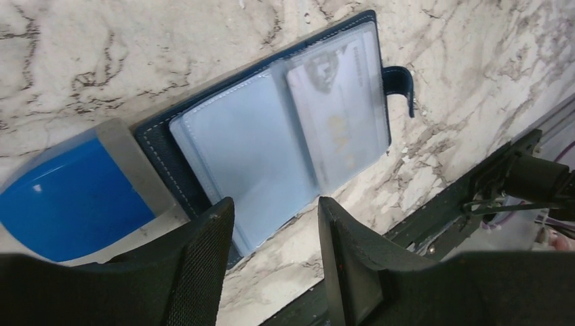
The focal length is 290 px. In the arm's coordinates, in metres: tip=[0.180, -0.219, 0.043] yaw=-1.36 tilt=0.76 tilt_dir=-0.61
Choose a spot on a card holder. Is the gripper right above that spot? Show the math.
Card holder: pixel (234, 149)
Spot straight below the gripper: (254, 187)
Offset right in the image ≈ -0.011 m
Offset up in the image ≈ 0.025 m
Image right, in the arm's axes = (cos(yaw), sin(yaw)) = (cos(-1.36), sin(-1.36)) = (0.209, -0.978)
Image up, in the arm's axes = (-sin(yaw), cos(yaw)) = (0.978, 0.209)
Move = offset right × image right + offset up × image up = -0.011 × (0.209, -0.978) + 0.025 × (0.978, 0.209) = (0.022, 0.016) m
New position = tip + move = (0.180, -0.219) + (0.022, 0.016) = (0.202, -0.203) m
Distance to move = √(0.022² + 0.016²) = 0.027 m
Lined up (within 0.02 m)? 0.027 ≥ 0.02, so no
